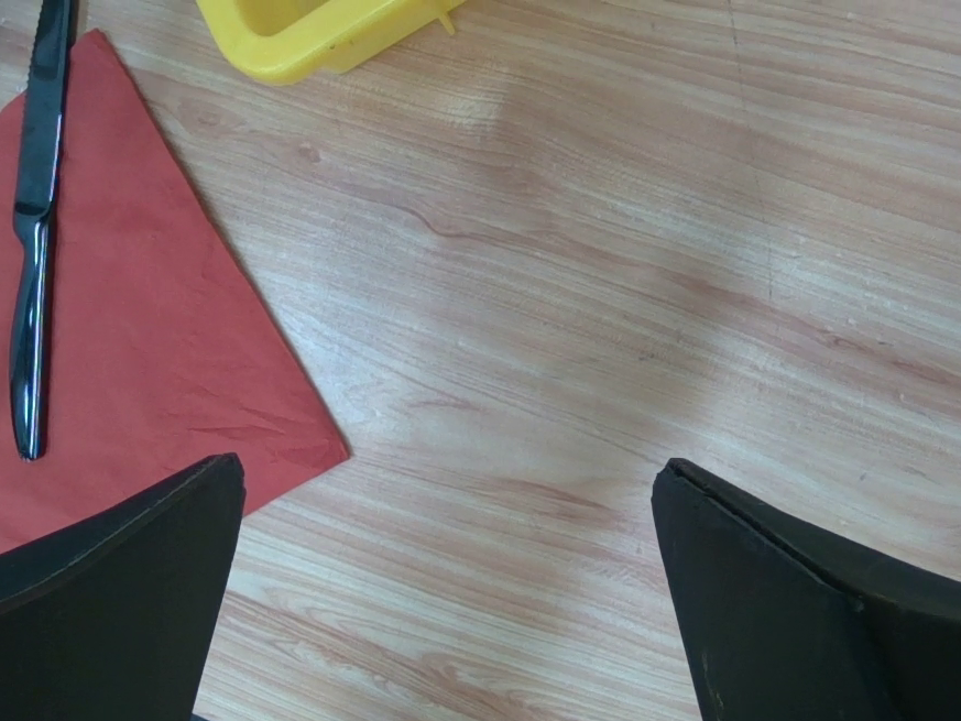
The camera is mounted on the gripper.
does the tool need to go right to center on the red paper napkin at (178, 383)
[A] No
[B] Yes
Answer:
[A]
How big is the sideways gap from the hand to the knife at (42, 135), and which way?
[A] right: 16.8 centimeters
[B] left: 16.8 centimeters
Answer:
[B]
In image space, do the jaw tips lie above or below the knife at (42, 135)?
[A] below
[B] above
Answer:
[A]
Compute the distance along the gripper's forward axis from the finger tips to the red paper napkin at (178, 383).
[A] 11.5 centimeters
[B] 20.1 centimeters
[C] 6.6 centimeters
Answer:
[A]
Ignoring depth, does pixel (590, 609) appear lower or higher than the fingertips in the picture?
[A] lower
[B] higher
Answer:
[A]
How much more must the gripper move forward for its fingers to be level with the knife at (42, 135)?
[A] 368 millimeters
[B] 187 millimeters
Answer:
[B]
